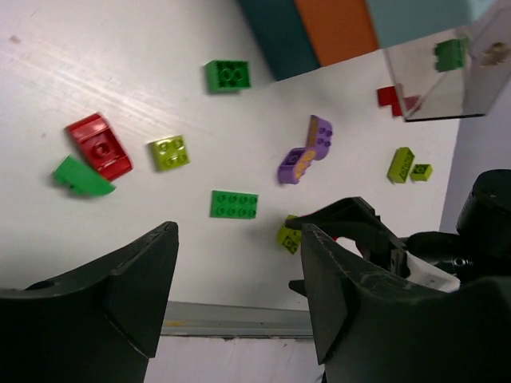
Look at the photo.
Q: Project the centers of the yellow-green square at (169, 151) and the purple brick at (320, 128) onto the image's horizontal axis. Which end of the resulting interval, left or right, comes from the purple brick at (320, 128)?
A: Right.
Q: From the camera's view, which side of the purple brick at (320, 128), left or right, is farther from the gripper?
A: Right.
